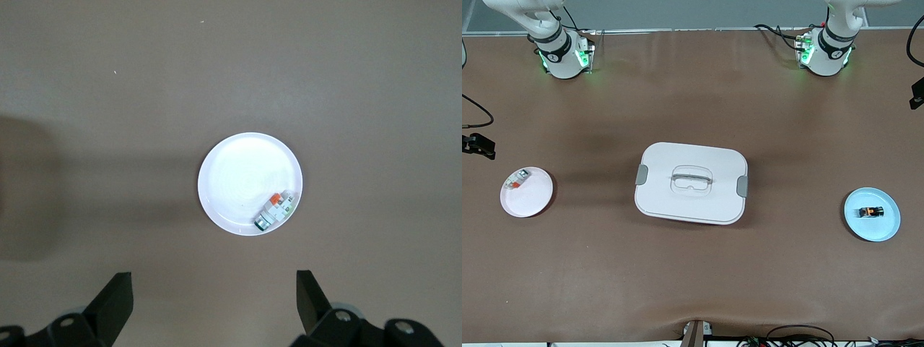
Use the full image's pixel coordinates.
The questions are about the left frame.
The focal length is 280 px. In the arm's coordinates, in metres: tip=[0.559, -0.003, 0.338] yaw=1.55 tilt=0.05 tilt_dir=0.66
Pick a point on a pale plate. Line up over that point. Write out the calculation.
Pale plate: at (238, 174)
Going straight down, the gripper lands at: (218, 179)
Offset right in the image: about 0.035 m
Offset up in the image: about 0.009 m
Image right, in the arm's axes = (cos(yaw), sin(yaw)) = (cos(1.55), sin(1.55)) = (0.021, 1.000)
Image up, in the arm's axes = (-sin(yaw), cos(yaw)) = (-1.000, 0.021)
Move = offset right * image right + offset up * image up = 0.035 * (0.021, 1.000) + 0.009 * (-1.000, 0.021) = (-0.008, 0.035) m
Target = tip + move = (0.559, -0.003) + (-0.008, 0.035) = (0.551, 0.032) m
Length of the move = sqrt((-0.008)^2 + 0.035^2) = 0.036 m
Lined up before the move (within 0.02 m)? 0.036 >= 0.02, so no
